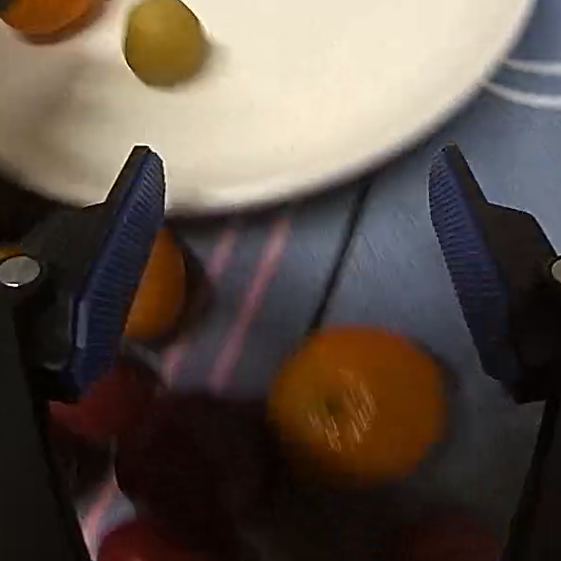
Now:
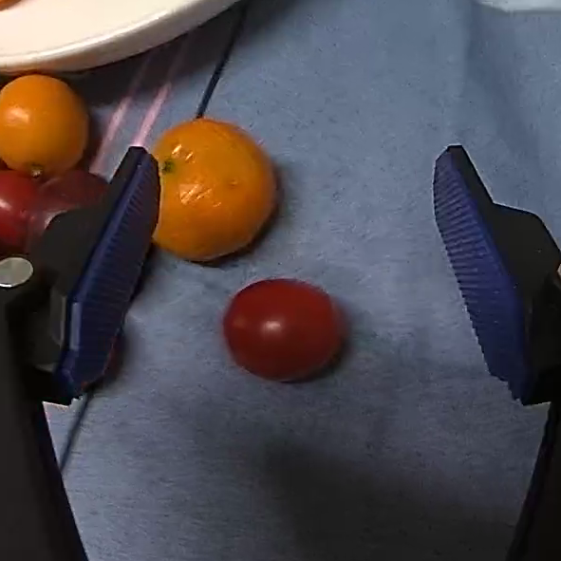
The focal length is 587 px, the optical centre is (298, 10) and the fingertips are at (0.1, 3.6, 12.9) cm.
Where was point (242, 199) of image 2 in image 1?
[419, 439]
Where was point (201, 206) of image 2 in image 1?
[371, 448]
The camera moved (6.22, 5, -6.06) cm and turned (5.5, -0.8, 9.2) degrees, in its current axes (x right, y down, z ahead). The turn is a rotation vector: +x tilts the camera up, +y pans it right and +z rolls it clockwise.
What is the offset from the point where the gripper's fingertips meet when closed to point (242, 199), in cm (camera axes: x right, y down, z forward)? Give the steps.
In image 1: (419, 439)
Lens distortion: too large to triangulate
Depth by eye: about 15.6 cm
Right of the camera: about -1.6 cm
Down from the camera: about 5.2 cm
Offset = (right, down, depth) - fingertips = (-1.6, 5.2, 15.6) - (0.1, 3.6, 12.9) = (-1.7, 1.6, 2.7) cm
Is that point where the fingertips would close? no
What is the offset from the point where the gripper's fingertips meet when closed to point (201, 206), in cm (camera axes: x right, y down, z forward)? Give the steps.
In image 1: (371, 448)
Lens distortion: too large to triangulate
Depth by eye: about 15.4 cm
Right of the camera: about -2.7 cm
Down from the camera: about 5.4 cm
Offset = (right, down, depth) - fingertips = (-2.7, 5.4, 15.4) - (0.1, 3.6, 12.9) = (-2.8, 1.8, 2.5) cm
Is that point where the fingertips would close? no
